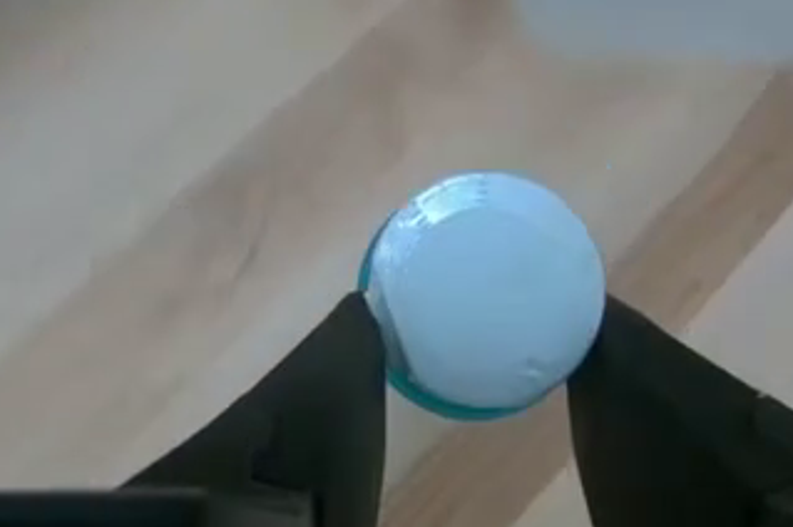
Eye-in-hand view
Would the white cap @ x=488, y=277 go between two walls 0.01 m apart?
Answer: Nope.
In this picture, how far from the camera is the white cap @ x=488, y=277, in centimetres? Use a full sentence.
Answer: The range from the camera to the white cap @ x=488, y=277 is 9.1 cm.
